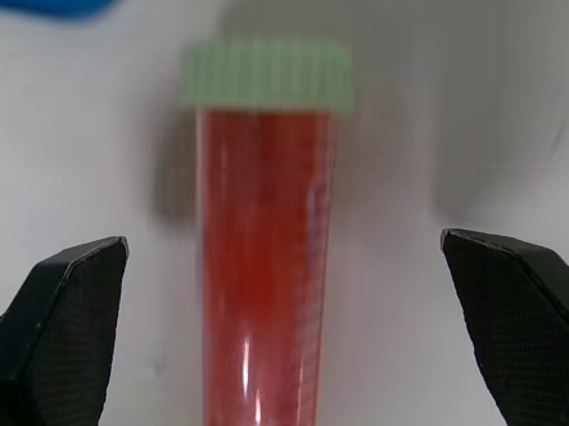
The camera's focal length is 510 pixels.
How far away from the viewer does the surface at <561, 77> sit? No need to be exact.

It's about 11 cm away.

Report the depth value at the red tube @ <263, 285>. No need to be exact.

10 cm or so.

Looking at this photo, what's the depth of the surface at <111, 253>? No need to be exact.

9 cm or so.

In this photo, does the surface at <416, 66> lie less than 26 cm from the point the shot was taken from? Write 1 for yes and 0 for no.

1

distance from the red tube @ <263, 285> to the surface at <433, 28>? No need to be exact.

Somewhere around 6 cm.

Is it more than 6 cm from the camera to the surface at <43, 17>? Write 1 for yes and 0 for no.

1

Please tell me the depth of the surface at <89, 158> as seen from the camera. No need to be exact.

Roughly 12 cm.

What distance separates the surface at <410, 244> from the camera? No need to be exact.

12 cm, roughly.

